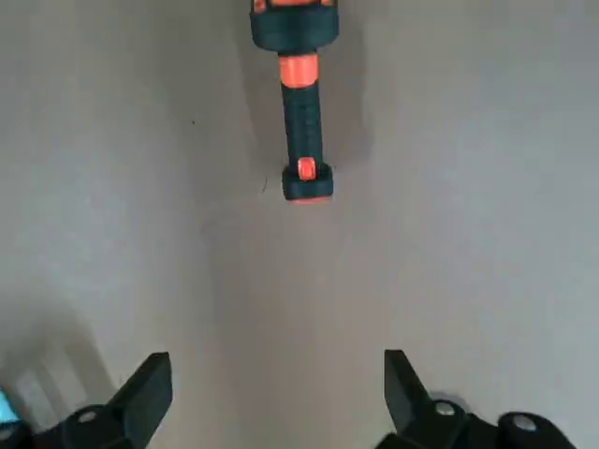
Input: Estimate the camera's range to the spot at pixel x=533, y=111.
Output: The depth at the spot at pixel x=533, y=111 is 14.4 in.
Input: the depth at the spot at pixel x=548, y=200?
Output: The range from the camera to the spot at pixel x=548, y=200 is 15.8 in.
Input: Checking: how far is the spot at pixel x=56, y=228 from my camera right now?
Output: The spot at pixel x=56, y=228 is at a depth of 16.3 in.
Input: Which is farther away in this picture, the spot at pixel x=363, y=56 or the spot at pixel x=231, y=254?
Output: In this photo, of the spot at pixel x=363, y=56 and the spot at pixel x=231, y=254, the more distant one is the spot at pixel x=231, y=254.
